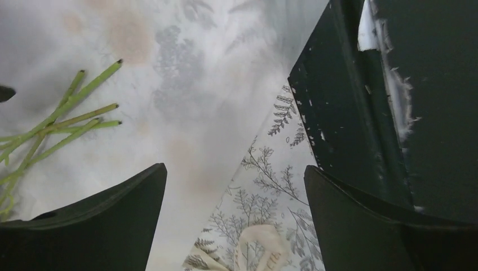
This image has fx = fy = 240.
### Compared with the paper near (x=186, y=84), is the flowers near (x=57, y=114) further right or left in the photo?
left

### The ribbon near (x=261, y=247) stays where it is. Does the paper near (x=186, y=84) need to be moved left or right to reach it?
right

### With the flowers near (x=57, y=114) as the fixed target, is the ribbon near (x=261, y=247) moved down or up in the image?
up

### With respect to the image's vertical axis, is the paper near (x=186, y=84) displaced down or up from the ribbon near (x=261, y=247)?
up

